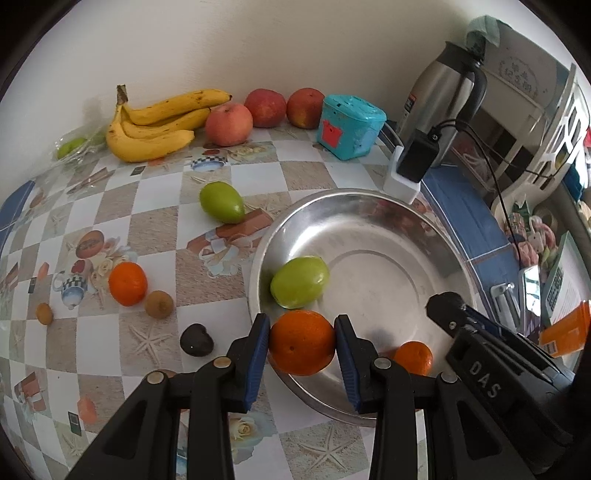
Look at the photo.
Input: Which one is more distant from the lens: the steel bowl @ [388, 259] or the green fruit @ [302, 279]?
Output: Measured from the camera, the farther of the steel bowl @ [388, 259] and the green fruit @ [302, 279] is the steel bowl.
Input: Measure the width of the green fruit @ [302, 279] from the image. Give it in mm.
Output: To fit around the green fruit @ [302, 279], the fingers should spread 50 mm.
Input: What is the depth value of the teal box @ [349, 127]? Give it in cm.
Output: The teal box @ [349, 127] is at a depth of 27.3 cm.
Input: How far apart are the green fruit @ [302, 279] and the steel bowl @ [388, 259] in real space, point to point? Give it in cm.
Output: The green fruit @ [302, 279] and the steel bowl @ [388, 259] sit about 12.1 cm from each other.
